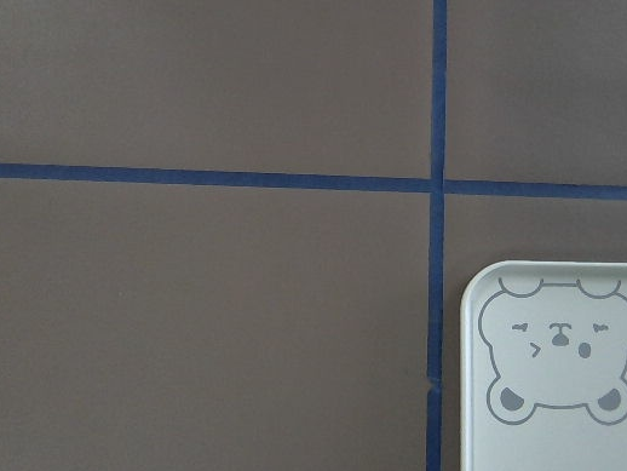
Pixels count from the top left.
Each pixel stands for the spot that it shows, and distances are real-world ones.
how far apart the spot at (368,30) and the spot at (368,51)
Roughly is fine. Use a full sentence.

As the crow flies, the spot at (368,30) to the spot at (368,51) is 15 mm.

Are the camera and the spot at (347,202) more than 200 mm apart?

Yes.

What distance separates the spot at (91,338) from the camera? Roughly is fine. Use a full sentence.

The picture puts the spot at (91,338) at a depth of 375 mm.

